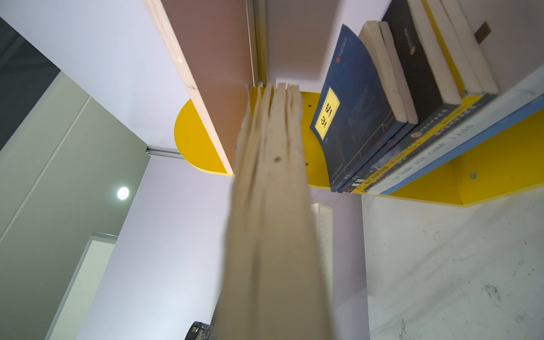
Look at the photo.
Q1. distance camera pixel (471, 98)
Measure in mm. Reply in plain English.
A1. It's about 136mm away.

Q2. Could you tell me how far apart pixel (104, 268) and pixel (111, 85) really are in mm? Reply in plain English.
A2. ~792mm

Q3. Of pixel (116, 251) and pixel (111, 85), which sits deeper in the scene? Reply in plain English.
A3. Pixel (116, 251) is further away.

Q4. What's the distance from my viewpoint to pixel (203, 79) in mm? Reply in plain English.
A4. Roughly 180mm.

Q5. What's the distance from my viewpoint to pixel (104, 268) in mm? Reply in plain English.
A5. Roughly 868mm from the viewpoint.

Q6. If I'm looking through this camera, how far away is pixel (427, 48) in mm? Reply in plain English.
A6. Somewhere near 155mm.

